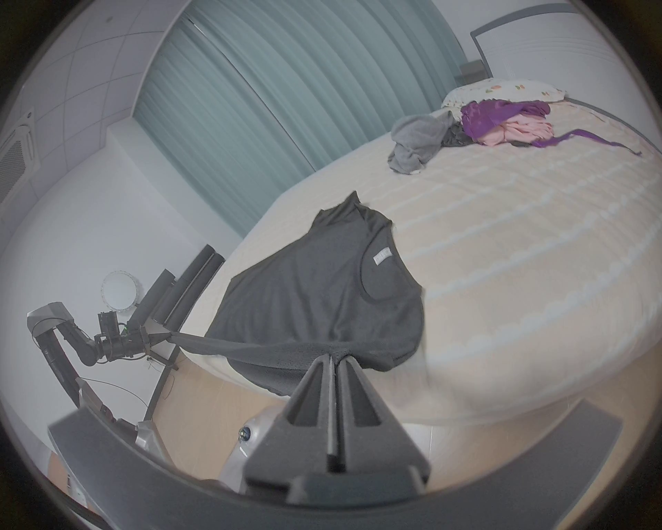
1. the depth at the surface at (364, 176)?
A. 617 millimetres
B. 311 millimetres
A
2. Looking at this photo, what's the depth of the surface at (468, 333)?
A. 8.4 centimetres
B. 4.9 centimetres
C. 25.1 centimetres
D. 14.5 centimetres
D
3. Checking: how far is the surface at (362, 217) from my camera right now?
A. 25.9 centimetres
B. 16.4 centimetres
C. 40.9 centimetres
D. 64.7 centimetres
C
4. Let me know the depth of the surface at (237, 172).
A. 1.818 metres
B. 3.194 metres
A
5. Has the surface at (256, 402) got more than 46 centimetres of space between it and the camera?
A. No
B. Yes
B
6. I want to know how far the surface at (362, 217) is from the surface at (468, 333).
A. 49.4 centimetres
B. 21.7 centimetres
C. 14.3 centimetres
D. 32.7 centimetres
D
